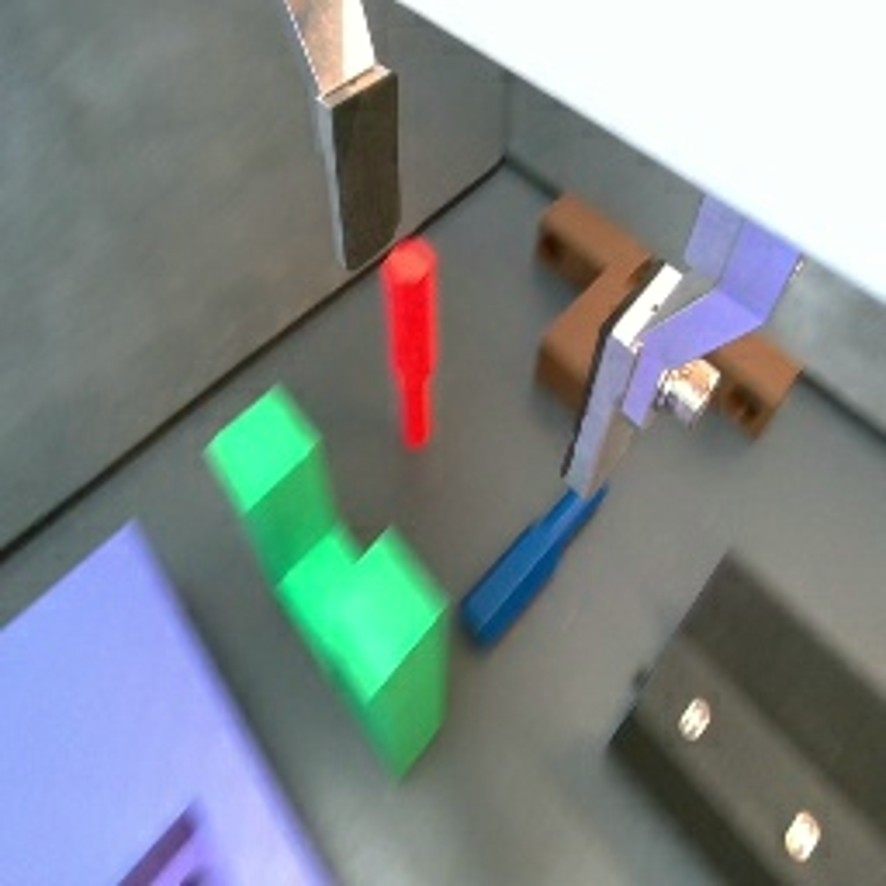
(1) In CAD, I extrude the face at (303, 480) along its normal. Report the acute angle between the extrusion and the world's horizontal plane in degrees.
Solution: 1
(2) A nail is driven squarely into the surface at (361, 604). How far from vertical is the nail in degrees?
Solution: 1
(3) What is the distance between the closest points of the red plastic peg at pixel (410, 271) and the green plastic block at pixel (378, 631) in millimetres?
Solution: 46
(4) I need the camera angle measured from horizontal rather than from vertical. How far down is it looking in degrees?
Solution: 53
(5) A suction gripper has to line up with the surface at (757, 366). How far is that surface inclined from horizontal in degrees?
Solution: 2
